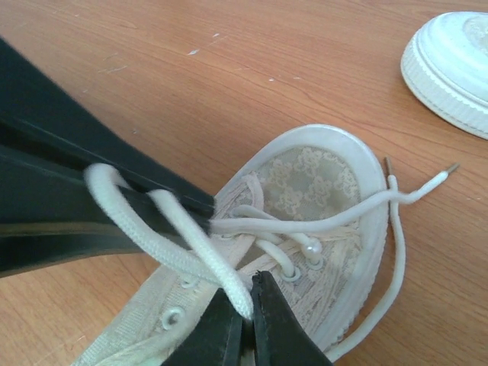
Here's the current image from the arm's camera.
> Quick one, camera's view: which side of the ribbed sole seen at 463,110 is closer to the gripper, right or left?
left
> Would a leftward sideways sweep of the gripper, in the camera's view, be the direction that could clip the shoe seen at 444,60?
no
